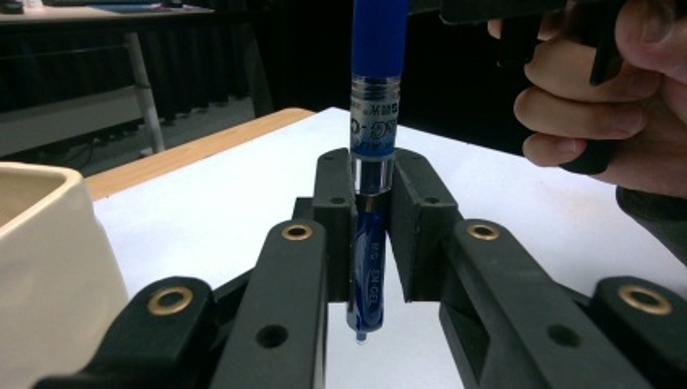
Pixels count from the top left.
The blue pen seen at (371, 170) has a depth from the camera of 3.6 inches.
distance from the point at (491, 123) to the point at (548, 192) is roughly 24.6 inches
Ranking the point at (226, 153) and the point at (631, 195) by depth, the farther comes out as the point at (226, 153).
The z-distance from the camera to the point at (491, 123) is 38.3 inches.
The distance between the lens and the point at (590, 185) is 16.5 inches.
From where the picture was taken, the point at (469, 175) is about 17.2 inches away.
Comparing how far the point at (548, 192) and the point at (78, 224) are from the camera, the nearer is the point at (78, 224).
The estimated distance from the point at (226, 153) to the blue pen seen at (371, 170) is 16.3 inches.
